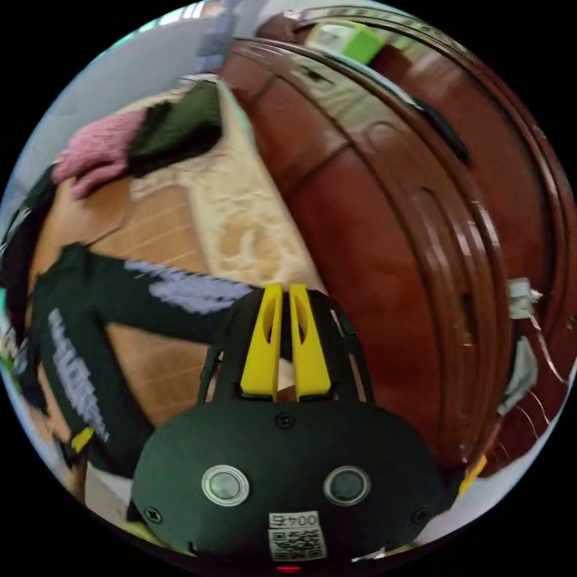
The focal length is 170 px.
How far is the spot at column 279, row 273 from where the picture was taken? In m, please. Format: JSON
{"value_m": 0.363}
